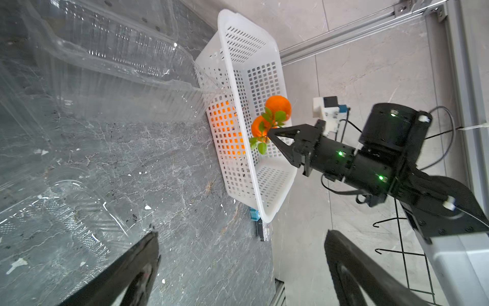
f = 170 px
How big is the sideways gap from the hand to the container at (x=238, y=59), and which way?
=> 13 millimetres to the left
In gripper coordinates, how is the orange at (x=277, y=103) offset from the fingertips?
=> 68 millimetres to the right, then 4 millimetres up, then 282 millimetres forward
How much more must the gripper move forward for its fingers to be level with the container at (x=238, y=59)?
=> 405 millimetres
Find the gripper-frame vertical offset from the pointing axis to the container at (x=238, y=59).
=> 77 millimetres up
